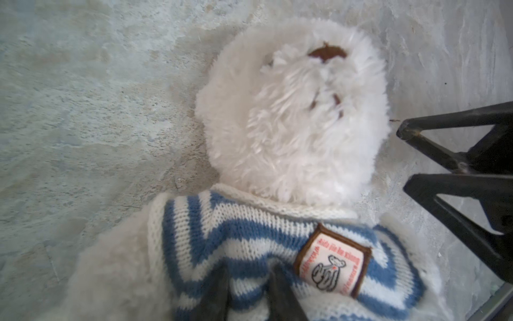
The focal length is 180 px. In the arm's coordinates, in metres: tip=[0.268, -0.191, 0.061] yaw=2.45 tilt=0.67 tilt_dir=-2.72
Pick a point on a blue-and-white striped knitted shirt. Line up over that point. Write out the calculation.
Blue-and-white striped knitted shirt: pixel (239, 233)
Spot straight below the gripper: (246, 274)
Offset right in the picture ≈ -0.007 m
Offset up in the picture ≈ 0.023 m
Picture right, in the arm's axes = (cos(yaw), sin(yaw)) = (cos(2.45), sin(2.45)) = (-0.770, 0.638)
Picture up, in the arm's axes = (-sin(yaw), cos(yaw)) = (-0.638, -0.770)
Move = offset right × picture right + offset up × picture up = -0.007 × (-0.770, 0.638) + 0.023 × (-0.638, -0.770) = (-0.009, -0.022) m
Target = tip + move = (0.268, -0.191) + (-0.009, -0.022) = (0.259, -0.213) m
Length of the move = √((-0.009)² + (-0.022)²) = 0.024 m
Lined up already (within 0.02 m)? 0.024 ≥ 0.02, so no
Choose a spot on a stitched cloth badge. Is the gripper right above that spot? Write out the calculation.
Stitched cloth badge: pixel (332, 260)
Spot straight below the gripper: (246, 274)
Offset right in the picture ≈ 0.032 m
Offset up in the picture ≈ 0.011 m
Picture right, in the arm's axes = (cos(yaw), sin(yaw)) = (cos(2.45), sin(2.45)) = (-0.770, 0.638)
Picture up, in the arm's axes = (-sin(yaw), cos(yaw)) = (-0.638, -0.770)
Move = offset right × picture right + offset up × picture up = 0.032 × (-0.770, 0.638) + 0.011 × (-0.638, -0.770) = (-0.032, 0.012) m
Target = tip + move = (0.268, -0.191) + (-0.032, 0.012) = (0.236, -0.179) m
Length of the move = √((-0.032)² + 0.012²) = 0.034 m
Lined up (within 0.02 m)? 0.034 ≥ 0.02, so no
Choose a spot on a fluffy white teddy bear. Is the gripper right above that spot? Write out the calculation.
Fluffy white teddy bear: pixel (292, 103)
Spot straight below the gripper: (246, 274)
Offset right in the picture ≈ 0.012 m
Offset up in the picture ≈ 0.076 m
Picture right, in the arm's axes = (cos(yaw), sin(yaw)) = (cos(2.45), sin(2.45)) = (-0.770, 0.638)
Picture up, in the arm's axes = (-sin(yaw), cos(yaw)) = (-0.638, -0.770)
Move = offset right × picture right + offset up × picture up = 0.012 × (-0.770, 0.638) + 0.076 × (-0.638, -0.770) = (-0.058, -0.051) m
Target = tip + move = (0.268, -0.191) + (-0.058, -0.051) = (0.210, -0.242) m
Length of the move = √((-0.058)² + (-0.051)²) = 0.077 m
Lined up (within 0.02 m)? 0.077 ≥ 0.02, so no
